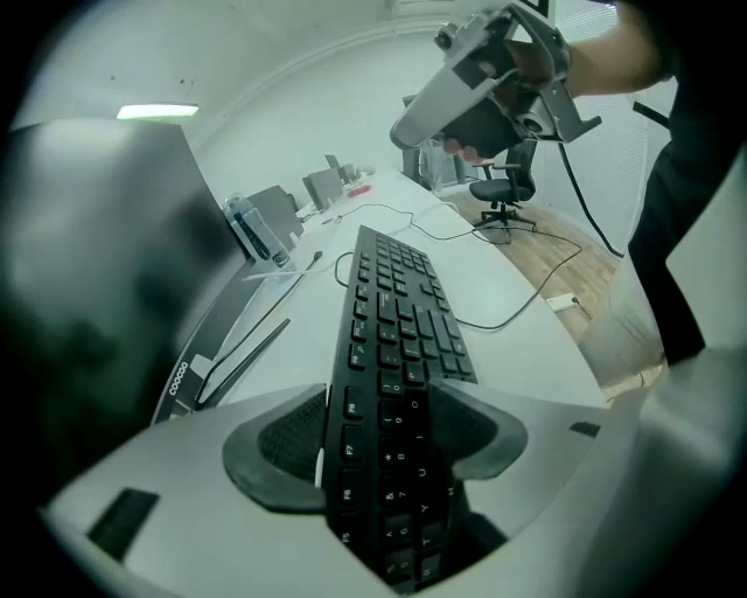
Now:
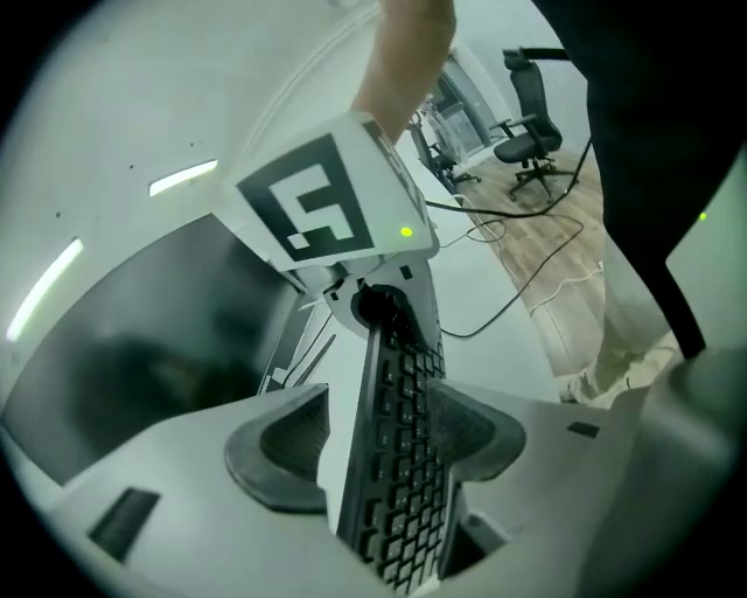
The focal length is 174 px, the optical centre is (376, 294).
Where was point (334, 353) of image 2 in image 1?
[288, 341]
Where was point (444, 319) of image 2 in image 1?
[459, 309]
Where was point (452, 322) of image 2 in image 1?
[470, 313]
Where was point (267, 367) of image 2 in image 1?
[183, 352]
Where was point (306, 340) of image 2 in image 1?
[244, 324]
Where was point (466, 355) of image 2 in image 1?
[496, 351]
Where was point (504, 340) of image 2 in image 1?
[534, 335]
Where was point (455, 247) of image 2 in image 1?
[459, 241]
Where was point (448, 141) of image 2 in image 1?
[430, 166]
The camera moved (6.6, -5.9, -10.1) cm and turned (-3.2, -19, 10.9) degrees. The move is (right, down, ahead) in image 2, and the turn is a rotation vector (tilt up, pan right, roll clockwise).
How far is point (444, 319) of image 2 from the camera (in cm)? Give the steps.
In image 1: (459, 309)
Lens distortion: small
Without the rotation = (459, 309) rotated by (3.2, 19, -10.9) degrees = (547, 275)
Shift in x = 547 - 444 = 103 px
Pixels from centre = 547 - 376 = 171 px
Depth = (focal length * move right - pixels from centre * move ahead) / shift = (174 * 6.6 - 171 * (-10.1)) / 103 = (1148.4 - (-1727.1)) / 103 = 2875.5 / 103 = 27.9 cm
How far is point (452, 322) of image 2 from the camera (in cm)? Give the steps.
In image 1: (470, 313)
Lens distortion: small
Without the rotation = (470, 313) rotated by (3.2, 19, -10.9) degrees = (566, 277)
Shift in x = 566 - 452 = 114 px
Pixels from centre = 566 - 376 = 190 px
Depth = (focal length * move right - pixels from centre * move ahead) / shift = (174 * 6.6 - 190 * (-10.1)) / 114 = (1148.4 - (-1919)) / 114 = 3067.4 / 114 = 26.9 cm
